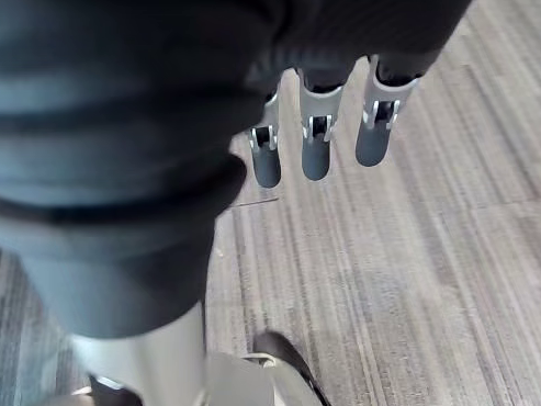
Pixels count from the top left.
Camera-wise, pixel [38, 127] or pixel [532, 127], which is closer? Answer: pixel [38, 127]
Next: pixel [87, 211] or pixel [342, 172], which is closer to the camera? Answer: pixel [87, 211]
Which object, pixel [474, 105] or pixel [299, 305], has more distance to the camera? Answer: pixel [474, 105]
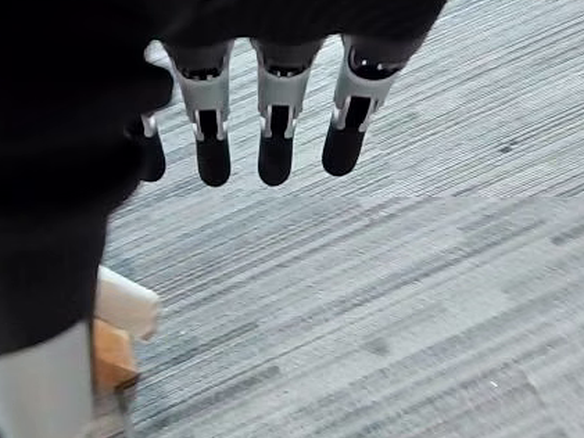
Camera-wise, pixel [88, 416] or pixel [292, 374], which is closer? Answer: pixel [88, 416]
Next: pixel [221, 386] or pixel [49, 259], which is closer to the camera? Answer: pixel [49, 259]
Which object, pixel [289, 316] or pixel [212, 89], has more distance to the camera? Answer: pixel [289, 316]
